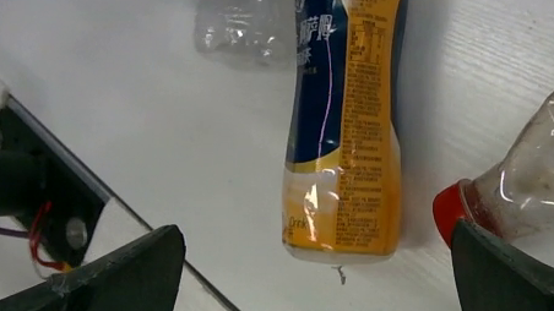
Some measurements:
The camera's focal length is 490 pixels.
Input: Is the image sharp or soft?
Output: Somewhat soft and grainy
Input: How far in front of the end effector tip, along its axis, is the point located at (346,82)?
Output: About 0.107 m.
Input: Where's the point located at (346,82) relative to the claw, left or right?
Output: Right, judging by the image.
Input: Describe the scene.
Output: A bottle with a yellow-orange and dark blue label lies on a pale surface, between two dark gripper fingers. A clear bottle with a red cap is at the right, and part of another clear plastic item shows at the top. Dark equipment with a red wire is visible at the left edge.
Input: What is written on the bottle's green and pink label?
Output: The label is not green and pink; it is yellow-orange and dark blue, with printed text on it.
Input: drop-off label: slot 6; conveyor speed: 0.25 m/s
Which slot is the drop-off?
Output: Slot 6
